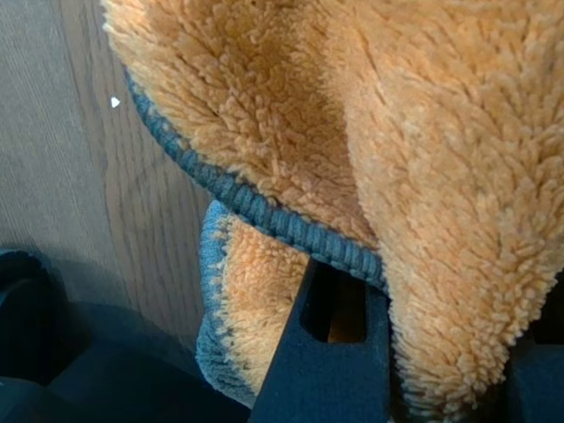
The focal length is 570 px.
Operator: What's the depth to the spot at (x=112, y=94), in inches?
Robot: 18.0
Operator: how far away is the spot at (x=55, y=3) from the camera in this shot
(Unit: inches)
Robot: 17.0
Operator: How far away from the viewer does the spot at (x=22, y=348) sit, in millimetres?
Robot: 513
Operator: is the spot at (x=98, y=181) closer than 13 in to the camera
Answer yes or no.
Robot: no
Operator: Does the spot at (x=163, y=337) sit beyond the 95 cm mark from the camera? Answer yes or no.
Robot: no
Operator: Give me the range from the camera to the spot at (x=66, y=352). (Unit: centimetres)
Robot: 58.3
